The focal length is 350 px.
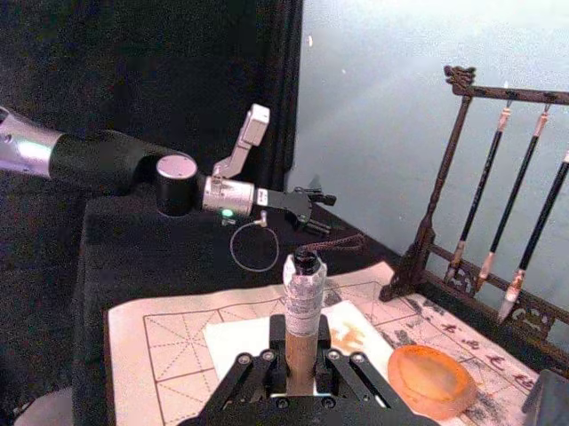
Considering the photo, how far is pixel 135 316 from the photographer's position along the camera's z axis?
459 mm

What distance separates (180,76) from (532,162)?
2.754ft

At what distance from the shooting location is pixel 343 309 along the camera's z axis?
1.740ft

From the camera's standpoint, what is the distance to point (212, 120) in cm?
104.7

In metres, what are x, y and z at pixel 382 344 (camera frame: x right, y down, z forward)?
(0.134, 0.176, 0.466)

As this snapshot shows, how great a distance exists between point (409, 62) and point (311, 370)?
0.746m

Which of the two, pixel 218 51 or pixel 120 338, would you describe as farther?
pixel 218 51

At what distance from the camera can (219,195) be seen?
1.758 feet

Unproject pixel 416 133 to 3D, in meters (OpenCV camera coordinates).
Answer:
(0.278, -0.166, 0.724)

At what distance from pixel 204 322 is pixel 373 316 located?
254 millimetres

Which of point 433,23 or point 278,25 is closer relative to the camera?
point 433,23

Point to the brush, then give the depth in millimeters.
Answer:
(304, 288), 113 millimeters

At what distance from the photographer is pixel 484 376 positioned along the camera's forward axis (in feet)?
1.434

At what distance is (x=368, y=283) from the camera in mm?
626

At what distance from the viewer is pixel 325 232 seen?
0.560 meters

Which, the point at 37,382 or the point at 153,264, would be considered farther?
the point at 37,382

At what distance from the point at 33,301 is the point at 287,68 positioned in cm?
97.6

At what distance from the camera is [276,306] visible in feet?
1.724

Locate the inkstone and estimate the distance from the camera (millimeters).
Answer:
(433, 380), 396 millimeters
